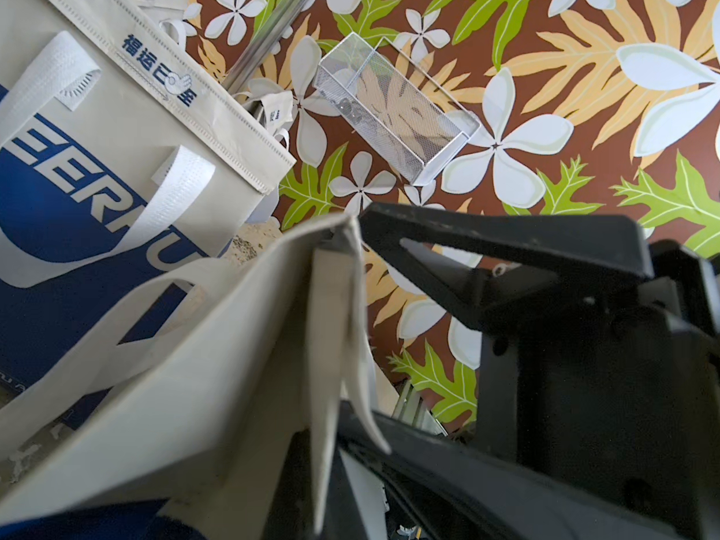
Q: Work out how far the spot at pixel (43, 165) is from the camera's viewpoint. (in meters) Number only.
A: 0.226
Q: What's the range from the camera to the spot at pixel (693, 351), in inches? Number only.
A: 4.4
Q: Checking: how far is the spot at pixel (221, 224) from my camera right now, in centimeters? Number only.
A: 26.0
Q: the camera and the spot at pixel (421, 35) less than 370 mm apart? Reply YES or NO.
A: NO
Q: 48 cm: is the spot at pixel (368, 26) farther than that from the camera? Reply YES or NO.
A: YES
